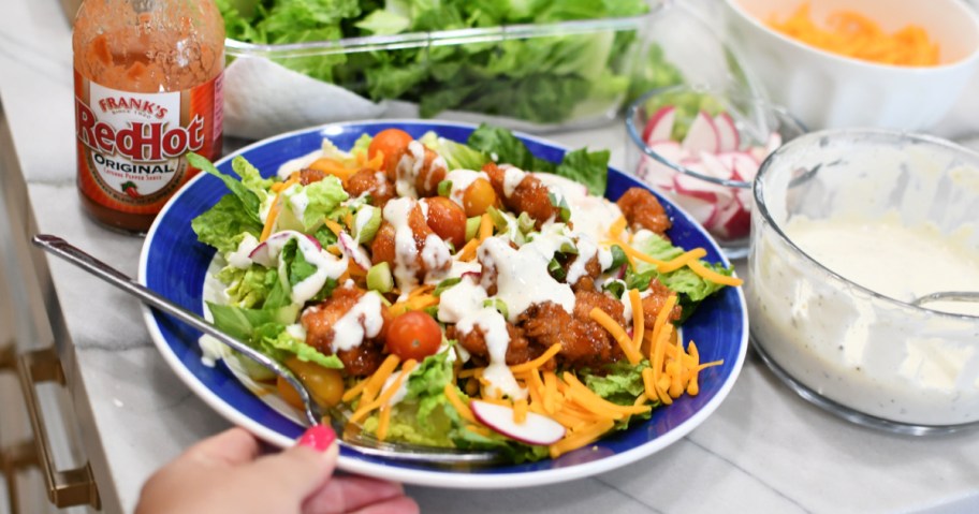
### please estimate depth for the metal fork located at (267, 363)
59.0 centimeters

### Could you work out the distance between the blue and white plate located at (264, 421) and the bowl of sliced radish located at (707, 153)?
30.9 centimeters

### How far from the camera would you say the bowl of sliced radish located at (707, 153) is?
78.4 centimeters

